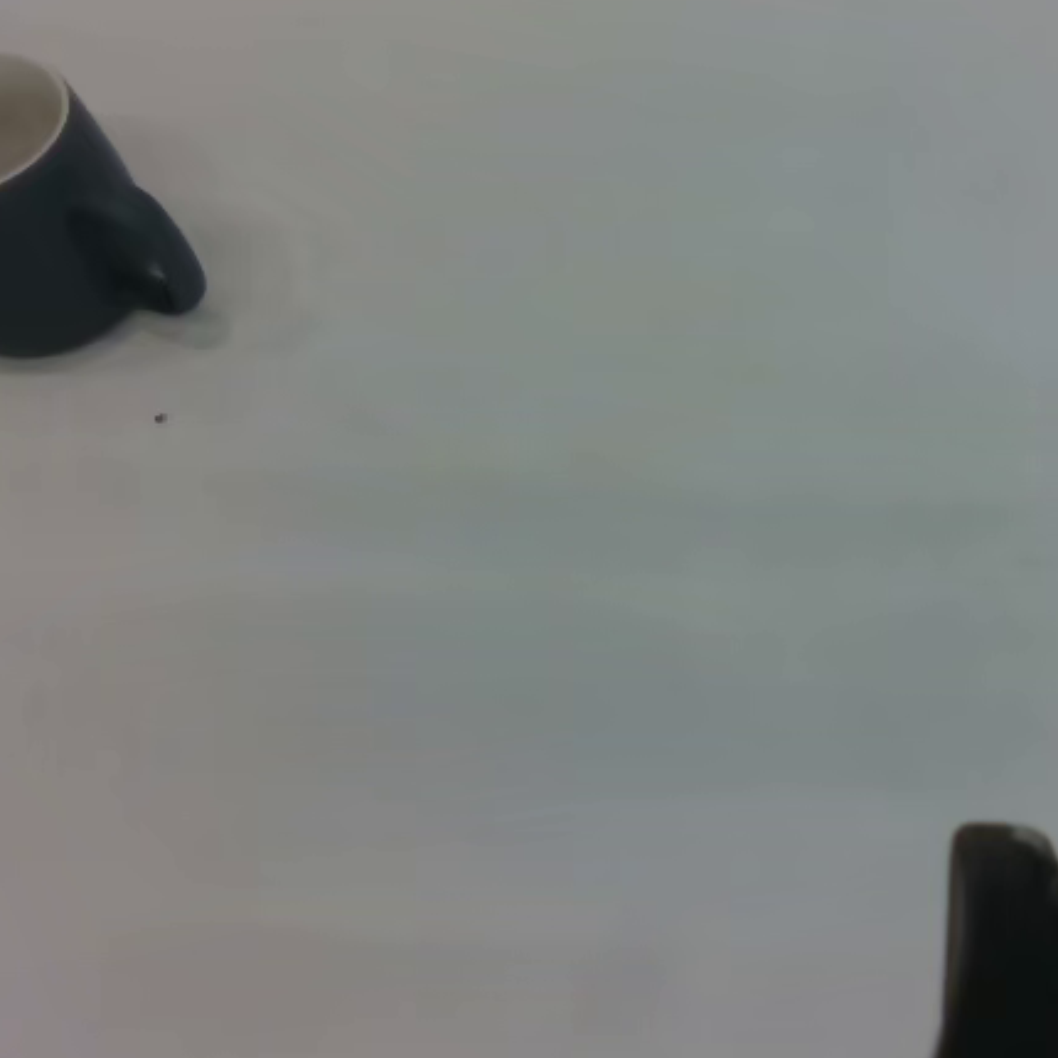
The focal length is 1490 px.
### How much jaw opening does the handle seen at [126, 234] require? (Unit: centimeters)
about 3.4 centimeters

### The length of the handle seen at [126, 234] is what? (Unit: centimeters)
about 5.4 centimeters

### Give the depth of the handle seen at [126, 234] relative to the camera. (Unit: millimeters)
about 554 millimeters

